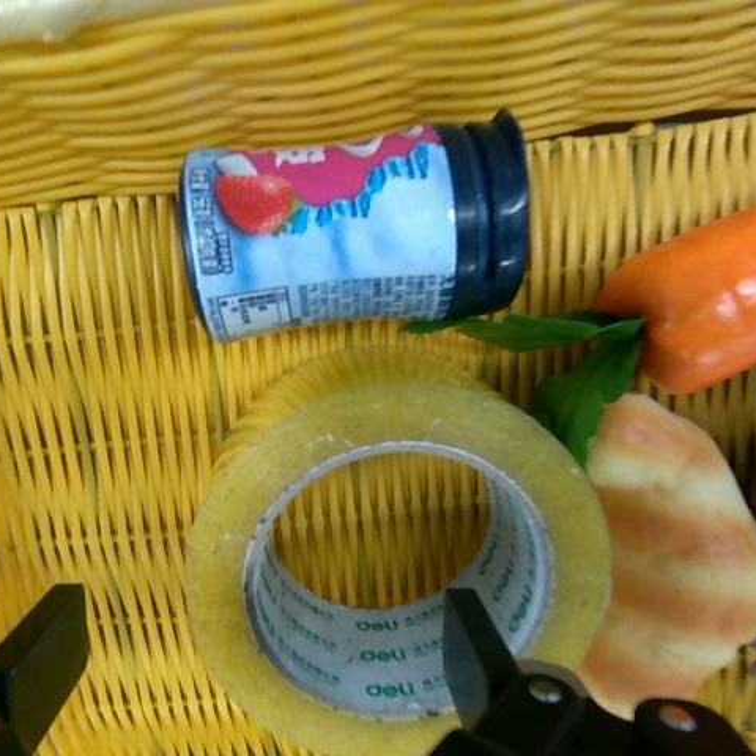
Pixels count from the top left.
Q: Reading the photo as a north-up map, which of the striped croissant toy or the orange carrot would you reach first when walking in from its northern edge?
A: The orange carrot
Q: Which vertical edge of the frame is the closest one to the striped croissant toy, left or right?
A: Right
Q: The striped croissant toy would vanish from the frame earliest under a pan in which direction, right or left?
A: Left
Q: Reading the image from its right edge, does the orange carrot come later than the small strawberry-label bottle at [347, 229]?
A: No
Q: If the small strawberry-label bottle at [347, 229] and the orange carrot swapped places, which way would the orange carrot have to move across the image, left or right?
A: Left
